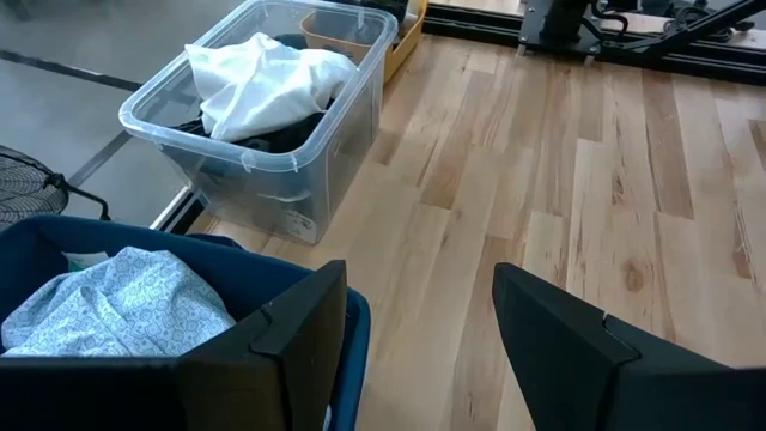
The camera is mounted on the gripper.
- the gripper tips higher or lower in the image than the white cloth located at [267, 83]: Lower.
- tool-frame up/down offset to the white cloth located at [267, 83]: Up 2.0 inches.
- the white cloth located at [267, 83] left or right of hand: Left.
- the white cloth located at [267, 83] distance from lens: 14.1 inches.
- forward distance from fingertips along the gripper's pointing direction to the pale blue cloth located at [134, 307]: 4.5 inches.
